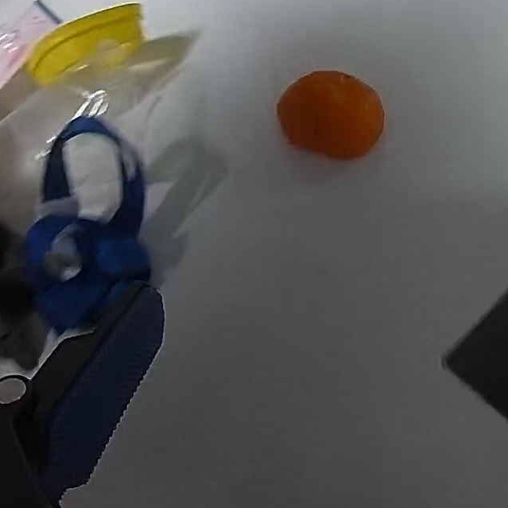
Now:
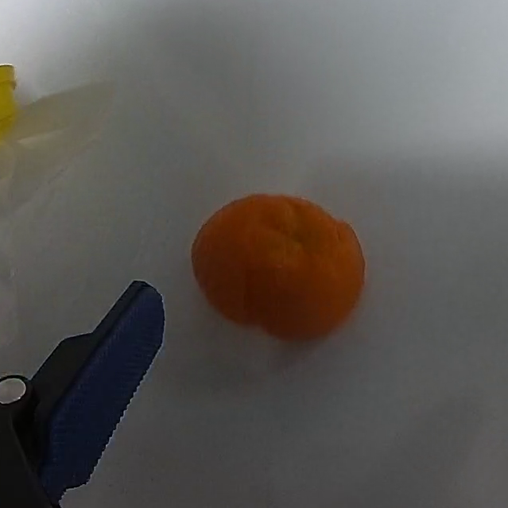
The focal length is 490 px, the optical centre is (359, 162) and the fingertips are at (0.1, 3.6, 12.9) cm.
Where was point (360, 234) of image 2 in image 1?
[383, 106]
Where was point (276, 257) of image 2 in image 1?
[335, 98]
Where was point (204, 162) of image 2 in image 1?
[270, 79]
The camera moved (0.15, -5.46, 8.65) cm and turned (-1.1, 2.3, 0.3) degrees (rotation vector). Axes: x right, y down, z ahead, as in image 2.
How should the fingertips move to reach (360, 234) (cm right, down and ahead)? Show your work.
In image 1: (383, 106)
Lens distortion: small
Without the rotation = (383, 106) rotated by (1.1, -2.3, -0.3) degrees = (363, 96)
Parallax in y = 96 - 234 = -138 px
Pixels from centre = 96 - 162 = -66 px
Depth = (focal length × move down - pixels from centre × move ahead) / parallax = (490 × (-5.46) - (-66) × 8.65) / (-138) = (-2675.4 - (-570.9)) / (-138) = -2104.5 / (-138) = 15.2 cm
Right of the camera = (x - centre x) × depth / focal length = (360 - 359) × 15.2 / 490 = 0.0 cm
Down from the camera = (y - centre y) × depth / focal length = (234 - 162) × 15.2 / 490 = 2.2 cm
From the fingertips = (right, down, depth) - fingertips = (0.0, 2.2, 15.2) - (0.1, 3.6, 12.9) = (-0.1, -1.4, 2.3) cm
Is that point where the fingertips would close? no
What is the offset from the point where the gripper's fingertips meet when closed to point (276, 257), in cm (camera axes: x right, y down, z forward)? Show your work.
In image 1: (335, 98)
Lens distortion: small
Without the rotation = (335, 98) rotated by (1.1, -2.3, -0.3) degrees = (315, 88)
Parallax in y = 88 - 257 = -169 px
Pixels from centre = 88 - 162 = -74 px
Depth = (focal length × move down - pixels from centre × move ahead) / parallax = (490 × (-5.46) - (-74) × 8.65) / (-169) = (-2675.4 - (-640.1)) / (-169) = -2035.3 / (-169) = 12.0 cm
Right of the camera = (x - centre x) × depth / focal length = (276 - 359) × 12.0 / 490 = -2.0 cm
Down from the camera = (y - centre y) × depth / focal length = (257 - 162) × 12.0 / 490 = 2.3 cm
From the fingertips = (right, down, depth) - fingertips = (-2.0, 2.3, 12.0) - (0.1, 3.6, 12.9) = (-2.1, -1.3, -0.9) cm
Is that point where the fingertips would close? maybe
